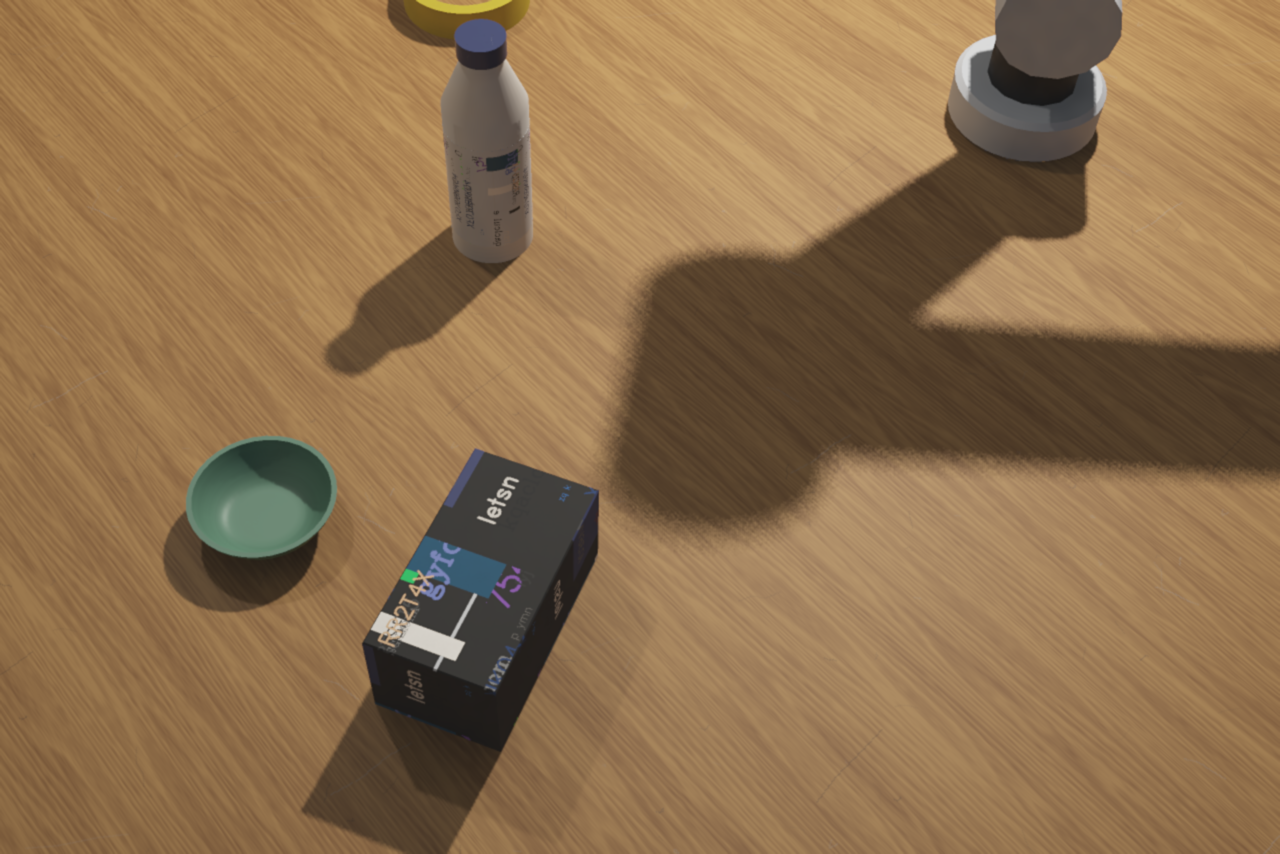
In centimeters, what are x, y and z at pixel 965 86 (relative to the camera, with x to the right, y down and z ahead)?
(22.6, -23.6, 108.8)

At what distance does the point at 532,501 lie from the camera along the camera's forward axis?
825 mm

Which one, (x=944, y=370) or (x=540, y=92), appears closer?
(x=944, y=370)

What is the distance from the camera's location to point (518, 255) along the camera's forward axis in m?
1.023

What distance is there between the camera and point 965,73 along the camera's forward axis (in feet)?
3.593

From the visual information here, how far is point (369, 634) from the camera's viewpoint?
774 millimetres

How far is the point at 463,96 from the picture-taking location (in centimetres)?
92.2

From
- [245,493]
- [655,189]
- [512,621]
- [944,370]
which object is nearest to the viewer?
[512,621]

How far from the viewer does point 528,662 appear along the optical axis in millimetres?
801

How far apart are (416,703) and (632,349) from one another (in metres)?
0.281

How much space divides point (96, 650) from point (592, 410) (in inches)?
12.26

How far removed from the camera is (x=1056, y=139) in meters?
1.073

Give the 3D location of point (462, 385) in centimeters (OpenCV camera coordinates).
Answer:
(-10.8, -2.5, 95.5)

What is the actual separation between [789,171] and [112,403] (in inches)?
18.52

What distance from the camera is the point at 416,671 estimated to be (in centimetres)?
77.2

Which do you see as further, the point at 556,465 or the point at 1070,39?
the point at 1070,39

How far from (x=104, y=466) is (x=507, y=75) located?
1.074 feet
